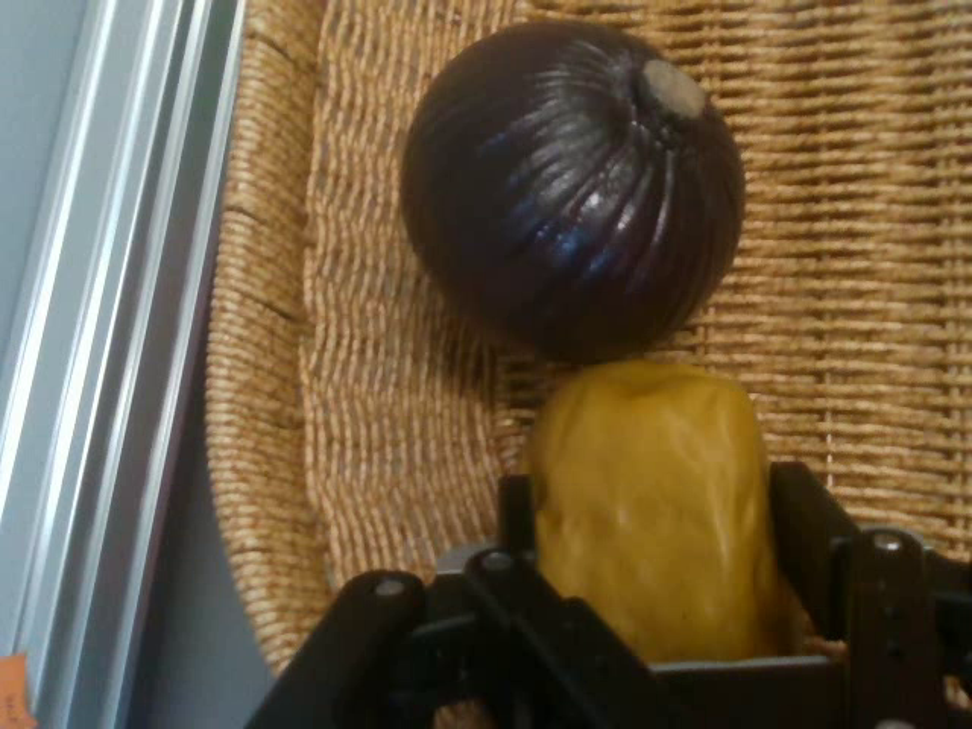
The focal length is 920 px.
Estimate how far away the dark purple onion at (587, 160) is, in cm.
18.3
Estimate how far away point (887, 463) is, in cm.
20.6
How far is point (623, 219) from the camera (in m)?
0.17
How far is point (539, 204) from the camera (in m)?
0.17
